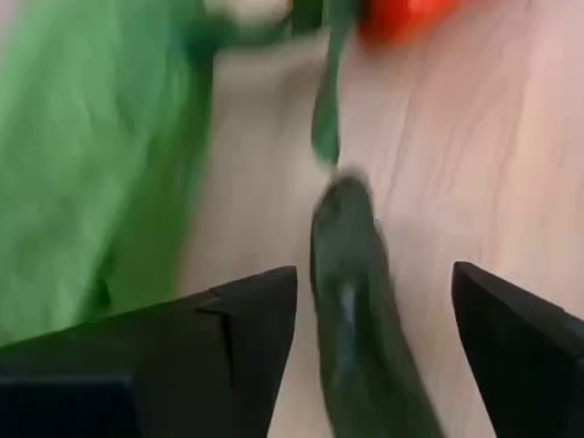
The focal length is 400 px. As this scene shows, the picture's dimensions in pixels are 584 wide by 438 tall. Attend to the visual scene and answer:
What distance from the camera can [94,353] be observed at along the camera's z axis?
0.05 metres

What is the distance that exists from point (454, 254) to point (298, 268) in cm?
6.2

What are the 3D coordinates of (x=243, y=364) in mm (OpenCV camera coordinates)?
(-8, 26, 70)

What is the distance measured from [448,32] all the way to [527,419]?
0.15 meters

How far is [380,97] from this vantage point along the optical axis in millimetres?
158

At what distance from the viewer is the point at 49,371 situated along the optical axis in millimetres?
41

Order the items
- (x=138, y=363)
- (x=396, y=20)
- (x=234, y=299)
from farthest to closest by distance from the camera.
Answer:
(x=396, y=20) > (x=234, y=299) > (x=138, y=363)

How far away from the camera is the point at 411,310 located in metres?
0.15

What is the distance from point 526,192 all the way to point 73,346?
16.2 centimetres

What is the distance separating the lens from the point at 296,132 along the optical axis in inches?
6.17

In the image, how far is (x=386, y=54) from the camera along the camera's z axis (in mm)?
161

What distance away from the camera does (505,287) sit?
8.1 centimetres

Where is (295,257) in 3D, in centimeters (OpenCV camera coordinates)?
(0.2, 1.5, 15.0)

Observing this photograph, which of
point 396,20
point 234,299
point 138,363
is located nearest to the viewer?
point 138,363

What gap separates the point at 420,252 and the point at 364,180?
0.04 m

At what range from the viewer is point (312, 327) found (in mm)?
147

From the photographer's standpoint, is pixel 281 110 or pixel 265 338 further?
pixel 281 110

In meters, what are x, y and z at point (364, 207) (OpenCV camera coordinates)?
(0.028, -0.004, 0.149)

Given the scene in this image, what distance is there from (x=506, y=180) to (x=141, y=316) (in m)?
0.15

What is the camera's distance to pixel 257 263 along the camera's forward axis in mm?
150

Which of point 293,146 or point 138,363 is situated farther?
point 293,146

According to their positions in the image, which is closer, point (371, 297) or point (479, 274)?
point (479, 274)

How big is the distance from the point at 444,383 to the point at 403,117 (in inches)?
4.17
